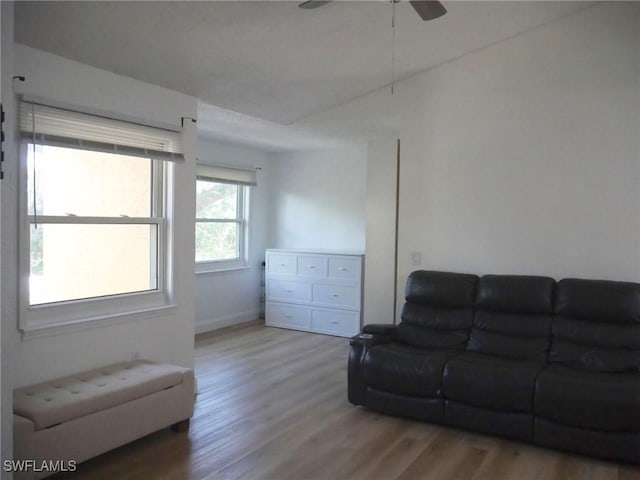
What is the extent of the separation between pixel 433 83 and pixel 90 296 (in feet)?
10.3

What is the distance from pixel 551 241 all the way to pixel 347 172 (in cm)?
345

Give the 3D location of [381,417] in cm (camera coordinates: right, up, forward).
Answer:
(44, -126, 377)

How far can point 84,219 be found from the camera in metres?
3.51

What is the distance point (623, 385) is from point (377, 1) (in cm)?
265

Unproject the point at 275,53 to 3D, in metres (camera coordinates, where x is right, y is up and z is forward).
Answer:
(-0.30, 1.28, 3.64)

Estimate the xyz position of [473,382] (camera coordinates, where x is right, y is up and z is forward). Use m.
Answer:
(0.98, -0.91, 3.40)

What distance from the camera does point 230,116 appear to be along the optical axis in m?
5.07

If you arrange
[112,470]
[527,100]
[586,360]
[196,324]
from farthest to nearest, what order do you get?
1. [196,324]
2. [527,100]
3. [586,360]
4. [112,470]

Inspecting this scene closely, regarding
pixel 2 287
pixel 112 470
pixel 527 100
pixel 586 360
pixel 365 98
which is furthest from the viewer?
pixel 365 98

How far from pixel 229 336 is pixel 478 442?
11.6 ft

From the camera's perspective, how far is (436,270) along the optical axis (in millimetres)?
4449

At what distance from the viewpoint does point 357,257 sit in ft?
20.4

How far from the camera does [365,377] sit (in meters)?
3.83

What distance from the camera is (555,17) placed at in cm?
389

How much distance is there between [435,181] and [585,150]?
3.76ft

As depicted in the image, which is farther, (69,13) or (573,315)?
(573,315)

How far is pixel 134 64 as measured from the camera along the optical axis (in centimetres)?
345

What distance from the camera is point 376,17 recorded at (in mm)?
3387

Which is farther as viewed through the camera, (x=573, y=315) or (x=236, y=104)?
(x=236, y=104)

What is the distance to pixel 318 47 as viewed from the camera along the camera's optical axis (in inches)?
144

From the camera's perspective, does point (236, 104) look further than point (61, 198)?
Yes

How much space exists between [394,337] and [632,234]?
1831 millimetres
